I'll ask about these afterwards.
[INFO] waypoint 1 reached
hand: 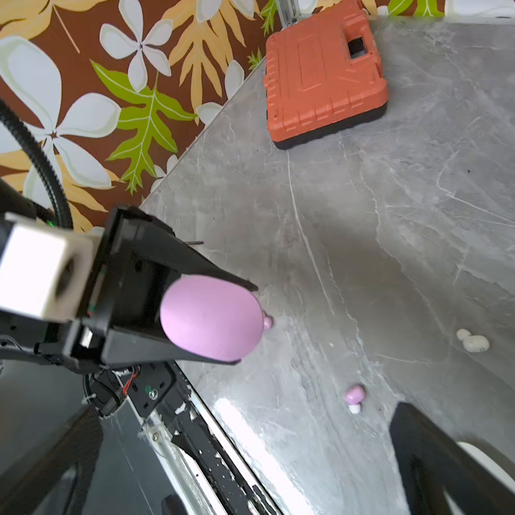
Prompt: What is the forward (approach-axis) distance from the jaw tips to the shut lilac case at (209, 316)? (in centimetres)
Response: 6.5 cm

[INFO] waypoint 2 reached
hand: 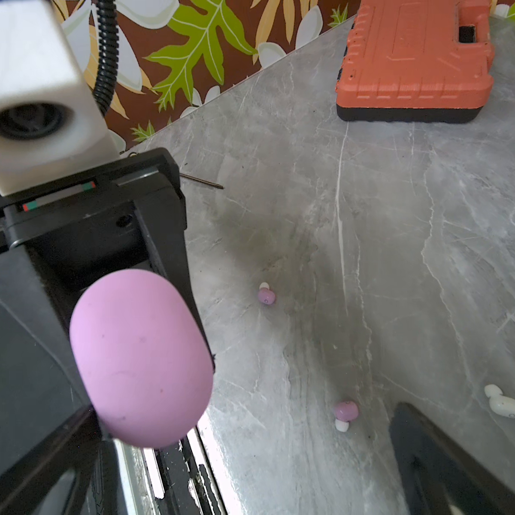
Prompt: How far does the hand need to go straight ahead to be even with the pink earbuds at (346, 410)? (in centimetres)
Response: 12.0 cm

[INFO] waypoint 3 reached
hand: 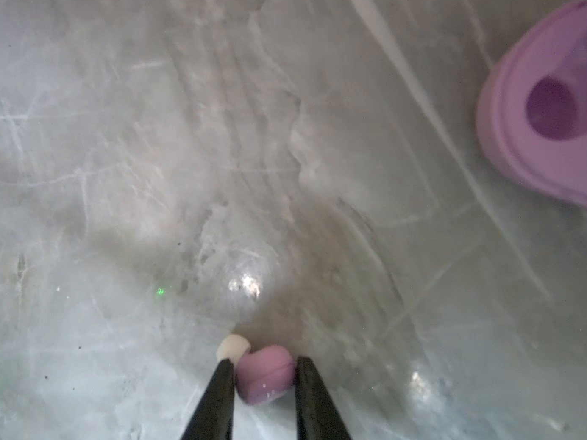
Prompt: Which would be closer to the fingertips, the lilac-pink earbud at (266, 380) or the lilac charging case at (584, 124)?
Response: the lilac-pink earbud

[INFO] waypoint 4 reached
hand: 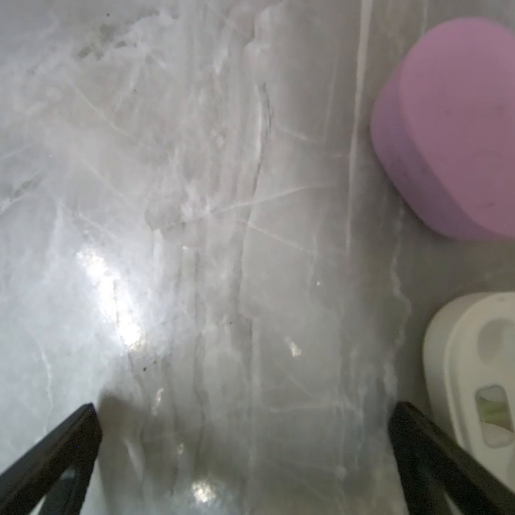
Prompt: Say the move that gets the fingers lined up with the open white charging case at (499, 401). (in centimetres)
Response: right 7.6 cm, then up 1.4 cm

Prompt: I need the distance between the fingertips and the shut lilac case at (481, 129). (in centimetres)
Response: 10.5 cm

